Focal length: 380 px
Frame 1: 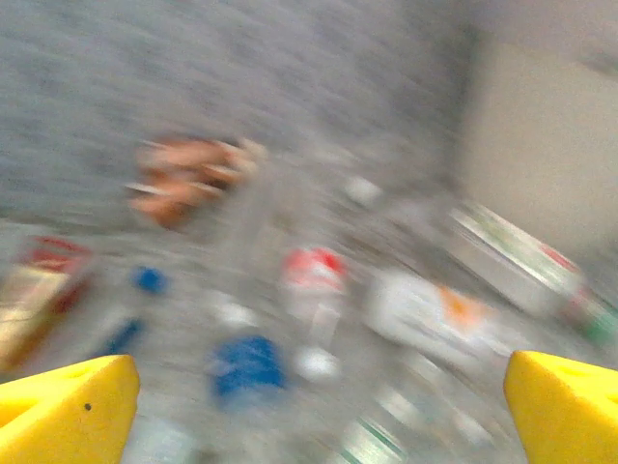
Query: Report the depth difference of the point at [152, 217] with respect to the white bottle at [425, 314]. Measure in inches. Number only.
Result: 4.8
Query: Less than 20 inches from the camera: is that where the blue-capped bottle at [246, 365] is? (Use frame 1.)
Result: Yes.
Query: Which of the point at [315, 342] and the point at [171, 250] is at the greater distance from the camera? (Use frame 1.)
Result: point at [171, 250]
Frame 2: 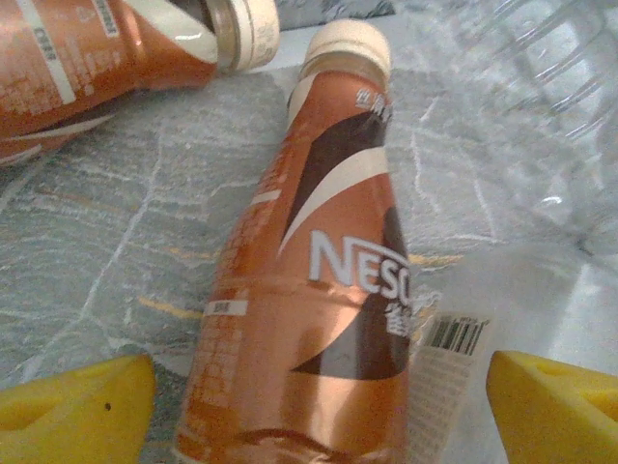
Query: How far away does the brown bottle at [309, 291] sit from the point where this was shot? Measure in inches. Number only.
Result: 3.2
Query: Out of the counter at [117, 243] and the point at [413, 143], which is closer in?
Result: counter at [117, 243]
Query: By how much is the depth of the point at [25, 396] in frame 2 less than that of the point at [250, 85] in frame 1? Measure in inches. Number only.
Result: 17.2
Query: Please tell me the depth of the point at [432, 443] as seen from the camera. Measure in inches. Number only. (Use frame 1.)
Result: 13.1
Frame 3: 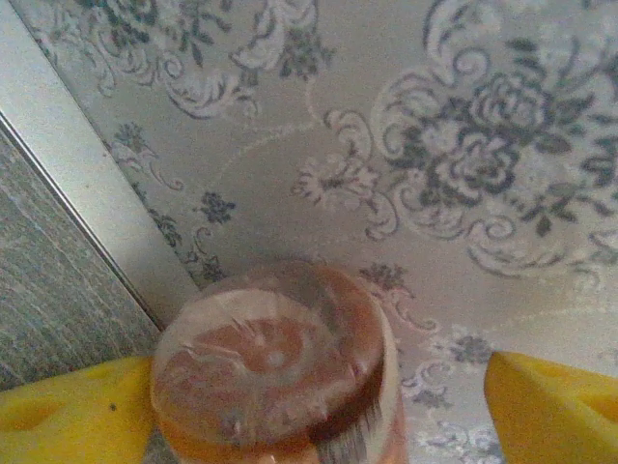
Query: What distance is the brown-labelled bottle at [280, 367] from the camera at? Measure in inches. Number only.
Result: 3.0
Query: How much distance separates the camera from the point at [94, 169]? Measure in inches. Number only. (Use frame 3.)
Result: 4.0
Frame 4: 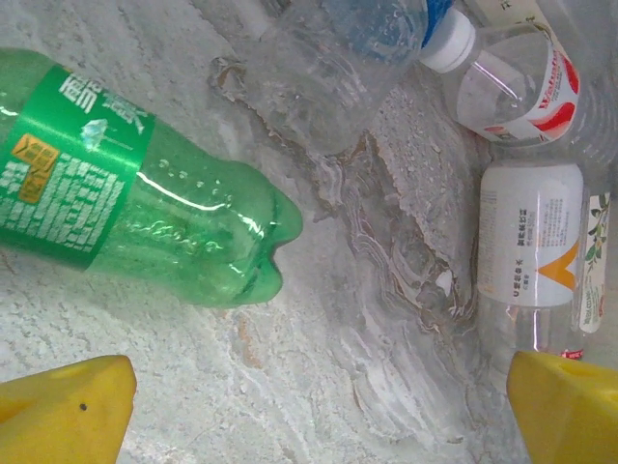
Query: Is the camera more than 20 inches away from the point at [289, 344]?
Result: No.
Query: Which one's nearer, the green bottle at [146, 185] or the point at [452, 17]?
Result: green bottle at [146, 185]
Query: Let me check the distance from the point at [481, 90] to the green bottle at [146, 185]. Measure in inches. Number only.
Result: 8.6
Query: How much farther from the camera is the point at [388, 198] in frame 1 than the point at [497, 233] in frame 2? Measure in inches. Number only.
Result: 13.7
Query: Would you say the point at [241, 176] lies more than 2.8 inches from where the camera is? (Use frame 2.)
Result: Yes.
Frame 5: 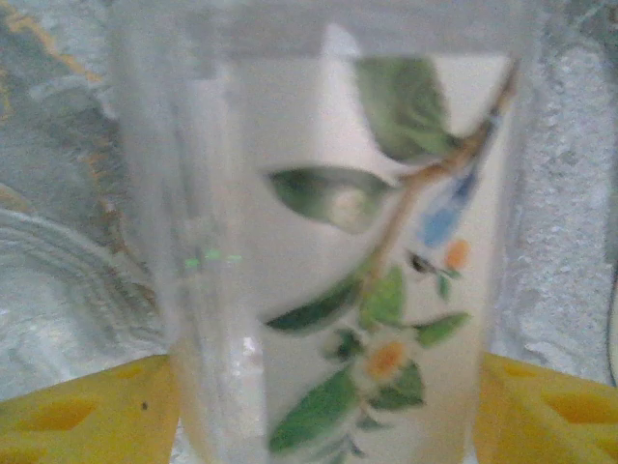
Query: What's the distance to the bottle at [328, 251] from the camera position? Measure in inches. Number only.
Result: 2.4
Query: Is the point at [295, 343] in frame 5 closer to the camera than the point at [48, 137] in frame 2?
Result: Yes.
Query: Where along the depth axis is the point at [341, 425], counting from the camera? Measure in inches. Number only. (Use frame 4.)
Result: 9.9
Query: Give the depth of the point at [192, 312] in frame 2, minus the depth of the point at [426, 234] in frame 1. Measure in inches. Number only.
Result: -13.3
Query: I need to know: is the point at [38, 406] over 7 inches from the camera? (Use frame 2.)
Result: No.
